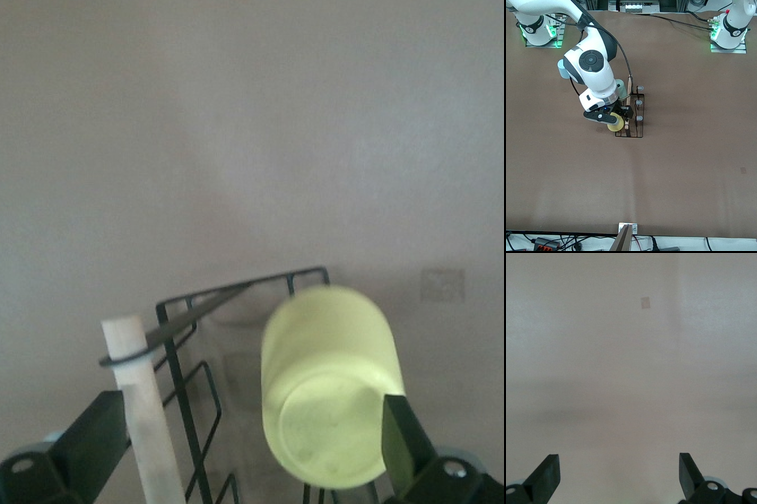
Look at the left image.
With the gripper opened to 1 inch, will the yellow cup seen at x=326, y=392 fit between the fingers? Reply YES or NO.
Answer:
NO
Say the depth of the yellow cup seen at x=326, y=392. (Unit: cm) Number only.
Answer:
16.2
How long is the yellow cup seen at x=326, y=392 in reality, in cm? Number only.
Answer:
9.4
